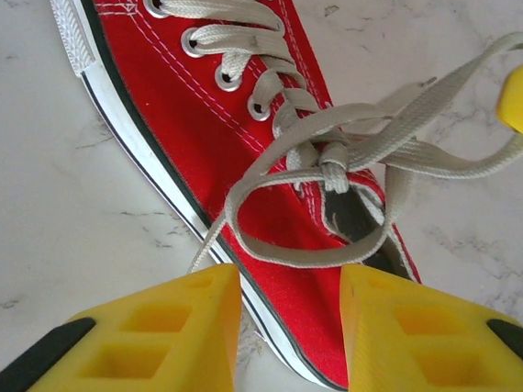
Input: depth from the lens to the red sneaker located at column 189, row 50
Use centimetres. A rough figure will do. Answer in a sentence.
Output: The camera sees the red sneaker located at column 189, row 50 at a depth of 12 cm.
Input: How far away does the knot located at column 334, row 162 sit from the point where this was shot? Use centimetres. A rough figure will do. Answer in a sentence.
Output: Measured from the camera, the knot located at column 334, row 162 is 10 cm away.
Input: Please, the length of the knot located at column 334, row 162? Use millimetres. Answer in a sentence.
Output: In real life, the knot located at column 334, row 162 is about 15 mm long.
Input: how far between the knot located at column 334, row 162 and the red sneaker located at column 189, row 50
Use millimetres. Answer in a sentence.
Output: The real-world distance between the knot located at column 334, row 162 and the red sneaker located at column 189, row 50 is approximately 64 mm.
